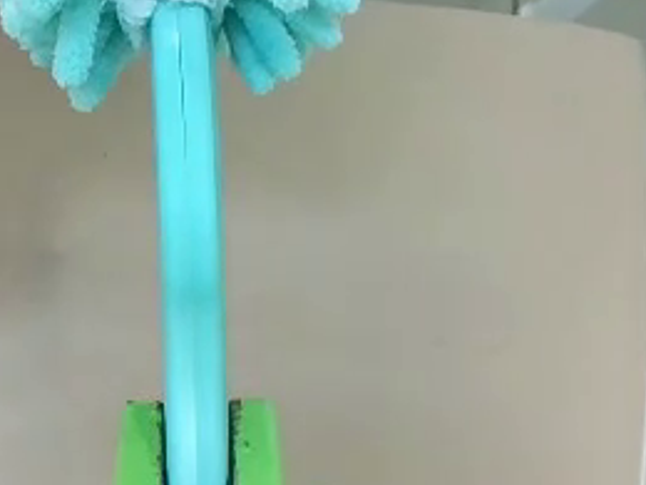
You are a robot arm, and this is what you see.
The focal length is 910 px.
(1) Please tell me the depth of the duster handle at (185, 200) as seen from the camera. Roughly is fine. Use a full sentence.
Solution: Looking through the camera, the duster handle at (185, 200) is about 13 centimetres away.
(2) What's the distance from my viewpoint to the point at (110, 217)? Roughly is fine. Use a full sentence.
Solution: The estimated depth of the point at (110, 217) from the camera is 43 centimetres.
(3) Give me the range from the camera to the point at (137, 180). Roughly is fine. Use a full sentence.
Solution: Measured from the camera, the point at (137, 180) is 44 centimetres away.
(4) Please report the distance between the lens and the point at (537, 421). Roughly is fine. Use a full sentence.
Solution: Seen from the camera, the point at (537, 421) lies at a depth of 44 centimetres.
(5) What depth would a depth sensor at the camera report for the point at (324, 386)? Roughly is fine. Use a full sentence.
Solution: In this image, the depth of the point at (324, 386) is roughly 43 centimetres.
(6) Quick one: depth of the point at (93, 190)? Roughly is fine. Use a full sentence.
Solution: In this image, the depth of the point at (93, 190) is roughly 44 centimetres.
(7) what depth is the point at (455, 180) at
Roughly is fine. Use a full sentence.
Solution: The distance from the camera to the point at (455, 180) comes out to 45 centimetres.
